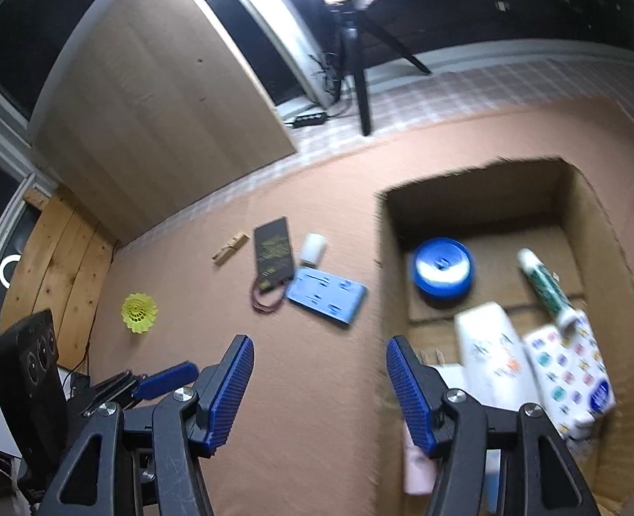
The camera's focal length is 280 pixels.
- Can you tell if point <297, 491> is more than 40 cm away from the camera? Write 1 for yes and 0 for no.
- 0
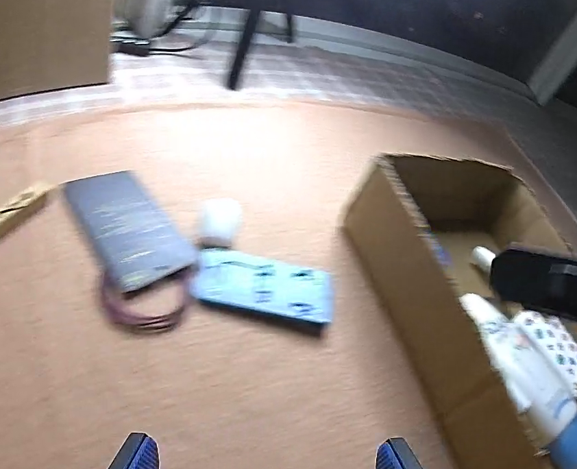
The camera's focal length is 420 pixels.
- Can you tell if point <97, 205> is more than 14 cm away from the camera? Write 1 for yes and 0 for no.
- 1
